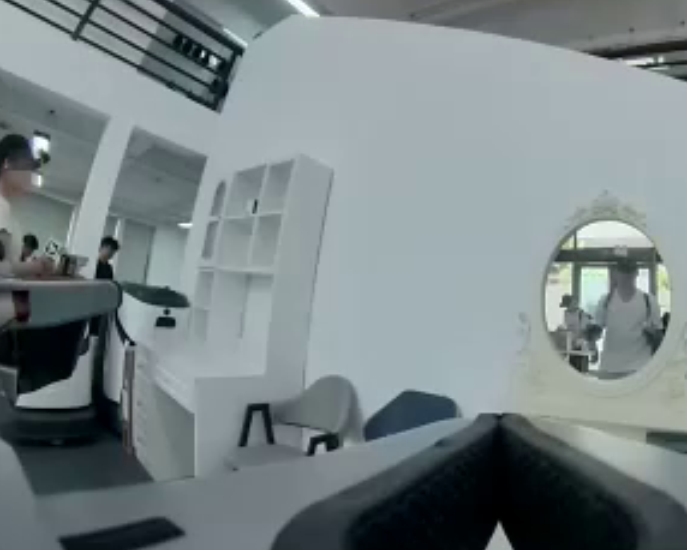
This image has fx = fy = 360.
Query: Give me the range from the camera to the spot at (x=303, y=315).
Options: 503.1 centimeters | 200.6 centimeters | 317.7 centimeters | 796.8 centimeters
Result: 200.6 centimeters
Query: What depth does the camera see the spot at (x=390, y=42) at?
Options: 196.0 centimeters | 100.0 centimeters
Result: 196.0 centimeters
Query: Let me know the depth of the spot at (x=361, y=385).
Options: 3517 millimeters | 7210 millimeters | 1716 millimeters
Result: 1716 millimeters
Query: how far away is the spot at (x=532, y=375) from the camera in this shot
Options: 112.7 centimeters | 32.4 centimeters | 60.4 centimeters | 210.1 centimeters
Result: 112.7 centimeters
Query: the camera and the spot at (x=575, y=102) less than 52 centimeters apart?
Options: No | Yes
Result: No
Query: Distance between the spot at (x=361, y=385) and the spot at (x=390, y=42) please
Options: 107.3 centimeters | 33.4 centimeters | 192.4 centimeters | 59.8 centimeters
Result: 192.4 centimeters
